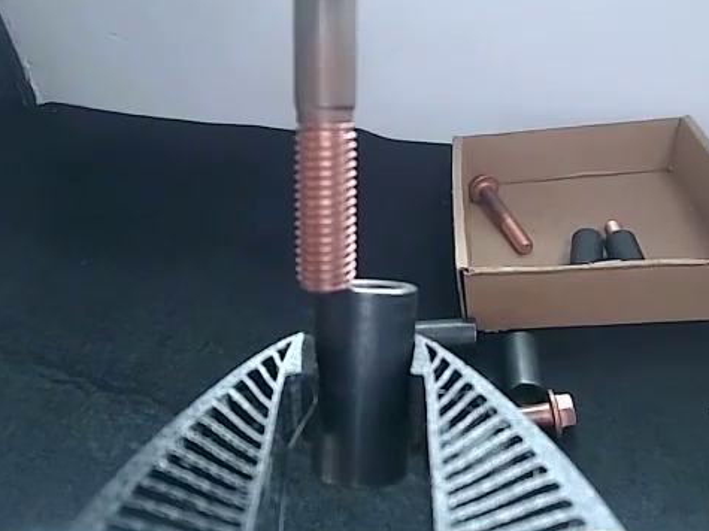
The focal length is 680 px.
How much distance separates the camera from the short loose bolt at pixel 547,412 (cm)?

29.7 cm, roughly.

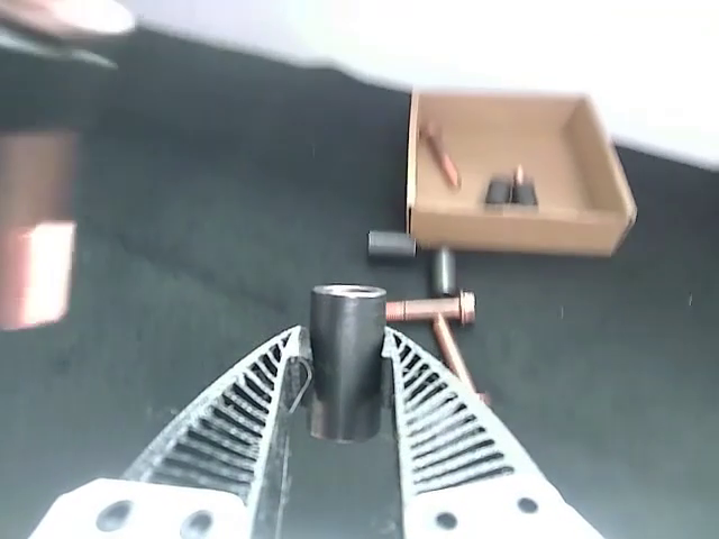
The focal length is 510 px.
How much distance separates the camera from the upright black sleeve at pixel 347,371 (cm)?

12.4 cm, roughly.

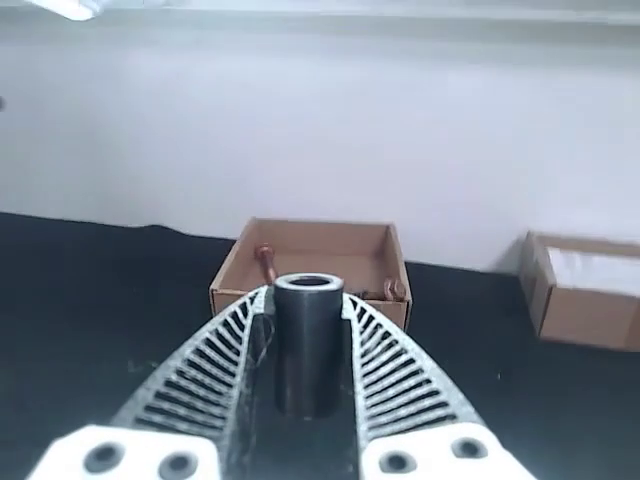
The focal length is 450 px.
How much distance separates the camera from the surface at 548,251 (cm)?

43.4 cm, roughly.

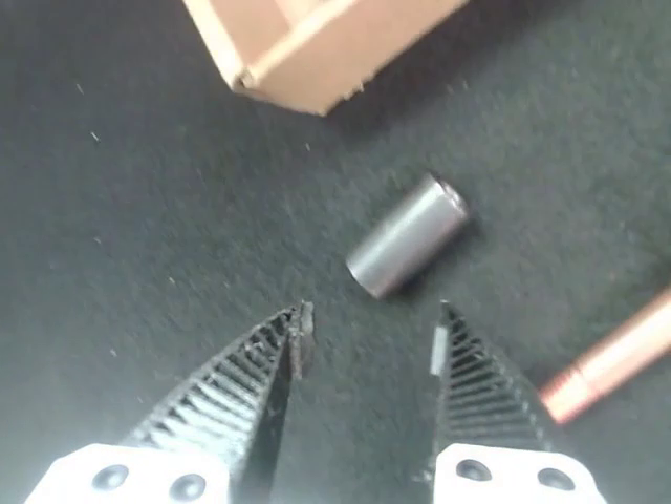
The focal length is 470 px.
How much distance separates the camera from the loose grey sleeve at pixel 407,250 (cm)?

14.1 cm, roughly.

